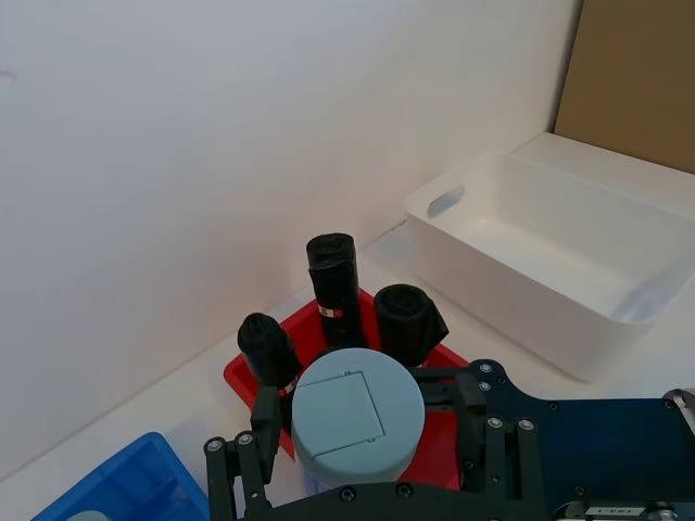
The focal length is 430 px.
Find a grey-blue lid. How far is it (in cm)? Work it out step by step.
Pixel: (358, 407)
Opposite edges: (292, 417), (424, 417)
Apparent span = 424 - 292 = 132 px
True span: about 5.2 cm
Distance = focal length * true span / apparent span = 430 * 5.2 / 132 = 16.9 cm
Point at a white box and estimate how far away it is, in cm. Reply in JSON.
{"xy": [570, 265], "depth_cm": 57.4}
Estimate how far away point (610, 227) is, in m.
0.526
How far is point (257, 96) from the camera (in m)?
0.432
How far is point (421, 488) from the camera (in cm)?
12.7
